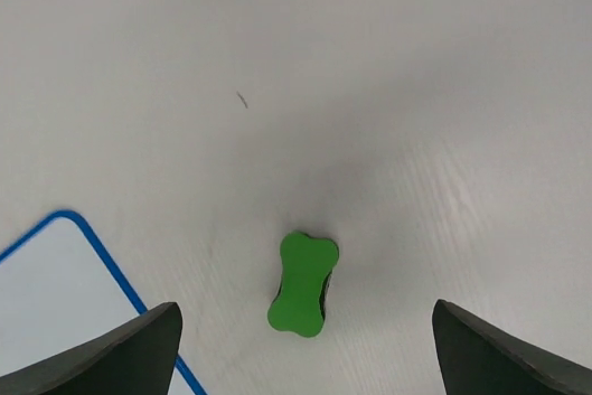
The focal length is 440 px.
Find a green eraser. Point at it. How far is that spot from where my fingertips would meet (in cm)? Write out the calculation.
Where the fingertips would meet: pixel (305, 313), depth ≈ 14.9 cm
Green eraser: pixel (309, 259), depth ≈ 30.1 cm
Forward = object depth − fingertip depth = 30.1 − 14.9 = 15.2 cm
Right of the fingertips ≈ 0.2 cm
Down from the fingertips ≈ -2.0 cm
Straight-line distance = √(forward² + right² + down²) = √(15.2² + 0.2² + (-2.0)²) = 15.3 cm
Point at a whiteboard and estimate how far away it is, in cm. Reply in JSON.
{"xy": [55, 290], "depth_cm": 34.8}
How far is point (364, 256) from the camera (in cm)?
31.2
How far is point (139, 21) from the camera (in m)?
0.311
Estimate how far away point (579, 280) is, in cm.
29.4
